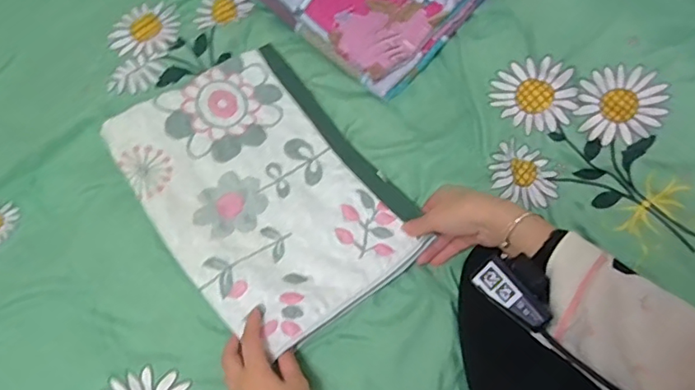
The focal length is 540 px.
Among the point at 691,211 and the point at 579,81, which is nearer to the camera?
the point at 691,211

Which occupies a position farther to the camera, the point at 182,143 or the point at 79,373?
the point at 182,143

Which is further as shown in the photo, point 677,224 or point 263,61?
point 263,61

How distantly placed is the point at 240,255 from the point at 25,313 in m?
0.250

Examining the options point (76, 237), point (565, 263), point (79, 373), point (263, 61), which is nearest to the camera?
point (565, 263)

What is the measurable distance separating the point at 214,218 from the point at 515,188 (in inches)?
13.90

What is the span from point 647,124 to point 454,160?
0.219 m

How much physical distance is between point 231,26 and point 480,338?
0.523 metres

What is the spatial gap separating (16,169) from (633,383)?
71.5 centimetres

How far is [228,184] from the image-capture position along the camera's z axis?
0.647 metres

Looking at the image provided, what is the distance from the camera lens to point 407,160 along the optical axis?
0.669 m

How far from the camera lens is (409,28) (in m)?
0.692

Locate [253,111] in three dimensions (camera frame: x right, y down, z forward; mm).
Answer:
(-121, -107, 695)

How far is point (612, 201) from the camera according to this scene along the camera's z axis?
63.0cm

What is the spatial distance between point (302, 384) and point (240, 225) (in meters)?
0.201

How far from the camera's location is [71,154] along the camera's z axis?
0.687 m

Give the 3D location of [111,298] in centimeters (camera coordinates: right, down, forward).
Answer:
(-26.4, 11.6, 60.5)

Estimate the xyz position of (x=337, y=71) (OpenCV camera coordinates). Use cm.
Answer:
(-1.4, -16.6, 72.5)

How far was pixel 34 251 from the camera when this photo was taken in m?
0.639

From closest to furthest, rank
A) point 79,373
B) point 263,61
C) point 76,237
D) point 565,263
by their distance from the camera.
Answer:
point 565,263 → point 79,373 → point 76,237 → point 263,61

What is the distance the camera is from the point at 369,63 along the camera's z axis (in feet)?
2.225

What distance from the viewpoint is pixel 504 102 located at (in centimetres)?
69.2

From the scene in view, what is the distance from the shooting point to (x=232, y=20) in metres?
0.760
